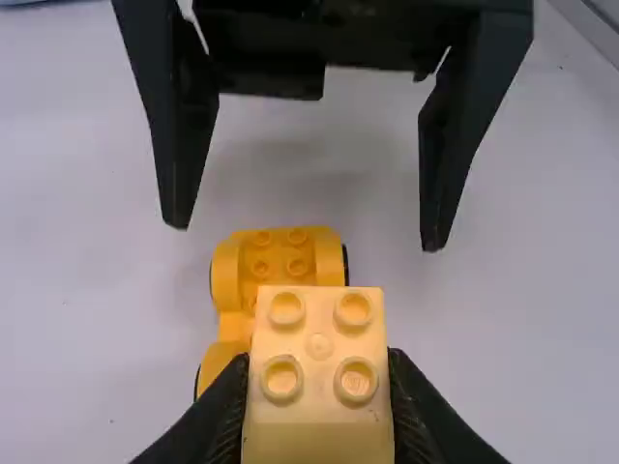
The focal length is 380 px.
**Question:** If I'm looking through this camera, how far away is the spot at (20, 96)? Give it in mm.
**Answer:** Around 278 mm.

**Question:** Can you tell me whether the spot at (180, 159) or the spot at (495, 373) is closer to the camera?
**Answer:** The spot at (180, 159).

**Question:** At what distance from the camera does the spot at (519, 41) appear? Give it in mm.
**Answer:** Around 118 mm.

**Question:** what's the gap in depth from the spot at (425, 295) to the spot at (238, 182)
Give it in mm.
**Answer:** Around 43 mm.

